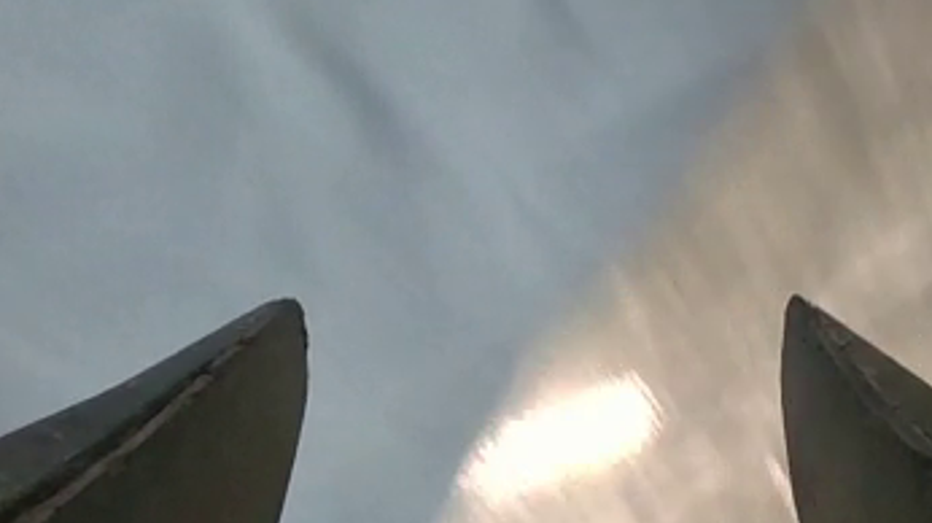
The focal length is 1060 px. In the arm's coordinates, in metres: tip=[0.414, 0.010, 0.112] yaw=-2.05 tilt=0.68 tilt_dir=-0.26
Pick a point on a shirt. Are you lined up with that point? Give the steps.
Shirt: pixel (98, 44)
Where the gripper would land if it went straight down: (633, 188)
Error right in the image ≈ -0.133 m
Error up in the image ≈ 0.032 m
Image right, in the arm's axes = (cos(yaw), sin(yaw)) = (cos(-2.05), sin(-2.05)) = (-0.461, -0.887)
Image up, in the arm's axes = (-sin(yaw), cos(yaw)) = (0.887, -0.461)
Move = error right · image right + error up · image up = -0.133 · (-0.461, -0.887) + 0.032 · (0.887, -0.461) = (0.090, 0.103) m
Goal = tip + move = (0.414, 0.010) + (0.090, 0.103) = (0.504, 0.113) m
Length of the move = √(0.090² + 0.103²) = 0.137 m
Lined up (within 0.02 m)? 0.137 ≥ 0.02, so no
